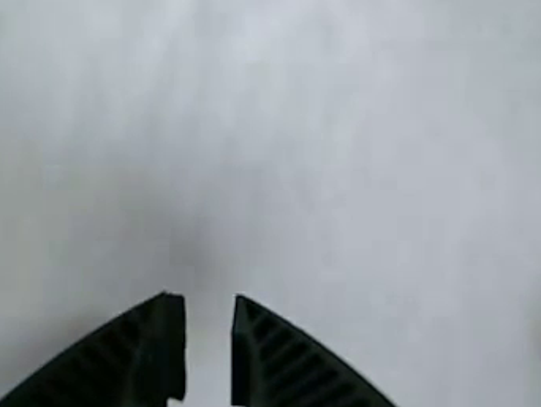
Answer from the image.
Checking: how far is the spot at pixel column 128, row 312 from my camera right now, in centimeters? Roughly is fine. 12
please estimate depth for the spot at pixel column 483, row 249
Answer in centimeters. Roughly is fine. 14
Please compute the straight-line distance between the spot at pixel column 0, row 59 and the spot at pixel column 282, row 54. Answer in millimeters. 59
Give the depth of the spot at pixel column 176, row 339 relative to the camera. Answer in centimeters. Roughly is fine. 13
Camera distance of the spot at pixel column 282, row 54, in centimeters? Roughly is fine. 15
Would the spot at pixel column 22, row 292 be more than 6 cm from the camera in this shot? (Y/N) Y
